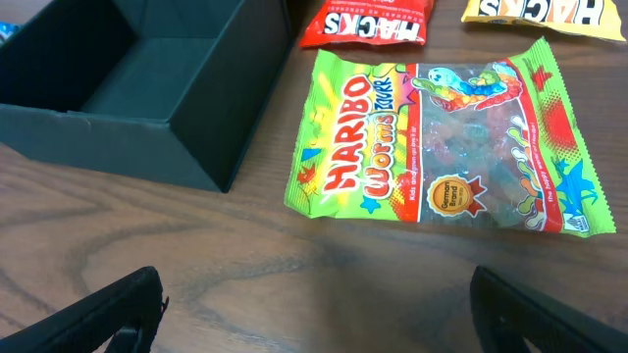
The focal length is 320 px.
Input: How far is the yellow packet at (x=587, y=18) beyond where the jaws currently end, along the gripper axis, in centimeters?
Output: It's 20.6 cm.
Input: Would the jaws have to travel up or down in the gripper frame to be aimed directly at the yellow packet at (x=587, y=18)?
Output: You'd move up.
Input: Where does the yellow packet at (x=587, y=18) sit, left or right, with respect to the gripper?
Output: Pretty sure it's right.
